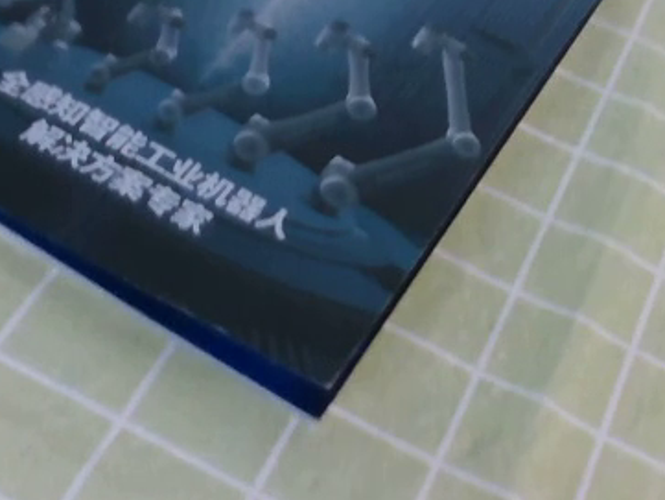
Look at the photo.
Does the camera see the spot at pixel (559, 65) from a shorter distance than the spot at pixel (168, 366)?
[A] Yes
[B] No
B
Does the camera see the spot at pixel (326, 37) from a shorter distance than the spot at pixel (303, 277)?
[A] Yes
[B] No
B
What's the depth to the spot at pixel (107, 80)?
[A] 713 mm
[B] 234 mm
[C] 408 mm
C
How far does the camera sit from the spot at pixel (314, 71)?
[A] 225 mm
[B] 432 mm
B
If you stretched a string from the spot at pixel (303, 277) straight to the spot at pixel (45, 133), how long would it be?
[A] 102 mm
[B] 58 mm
A
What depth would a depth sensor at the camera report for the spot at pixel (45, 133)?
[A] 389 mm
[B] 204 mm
A
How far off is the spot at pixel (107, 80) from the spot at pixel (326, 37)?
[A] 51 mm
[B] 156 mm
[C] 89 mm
C
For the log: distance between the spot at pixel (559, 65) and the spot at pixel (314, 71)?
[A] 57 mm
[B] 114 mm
B
